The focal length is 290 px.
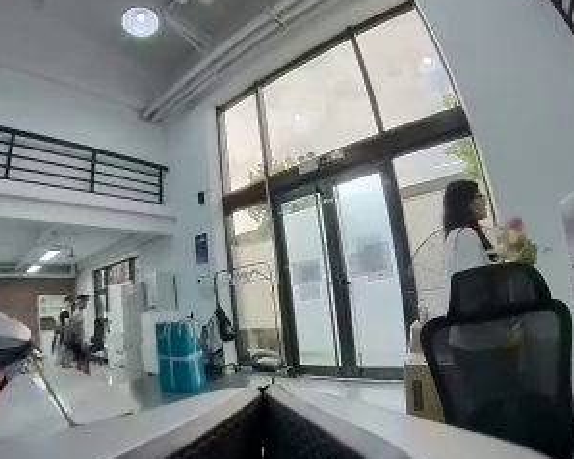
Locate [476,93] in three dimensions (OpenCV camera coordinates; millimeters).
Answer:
(1820, -1307, 2426)

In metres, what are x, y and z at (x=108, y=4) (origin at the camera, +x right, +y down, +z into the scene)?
(-2.698, -3.574, 3.463)

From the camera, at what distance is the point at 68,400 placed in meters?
1.080

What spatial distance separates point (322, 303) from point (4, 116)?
5121 mm

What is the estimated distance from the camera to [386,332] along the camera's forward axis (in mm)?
2998

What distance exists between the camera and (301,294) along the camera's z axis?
3654 mm

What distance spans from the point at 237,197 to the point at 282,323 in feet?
6.463

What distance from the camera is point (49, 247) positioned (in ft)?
14.918

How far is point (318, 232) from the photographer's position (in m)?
3.595

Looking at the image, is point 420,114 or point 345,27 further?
point 345,27

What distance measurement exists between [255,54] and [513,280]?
4429 millimetres

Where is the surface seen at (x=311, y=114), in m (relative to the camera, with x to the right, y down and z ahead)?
(0.336, -1.556, 3.834)

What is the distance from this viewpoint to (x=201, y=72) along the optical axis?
14.099 feet

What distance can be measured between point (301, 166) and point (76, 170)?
3.419 metres

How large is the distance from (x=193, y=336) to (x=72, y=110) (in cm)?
407.4

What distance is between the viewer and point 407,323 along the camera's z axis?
286.1 centimetres

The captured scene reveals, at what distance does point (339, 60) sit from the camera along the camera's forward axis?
3641mm

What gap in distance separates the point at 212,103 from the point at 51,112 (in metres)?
2.654

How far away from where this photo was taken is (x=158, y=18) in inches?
140.10
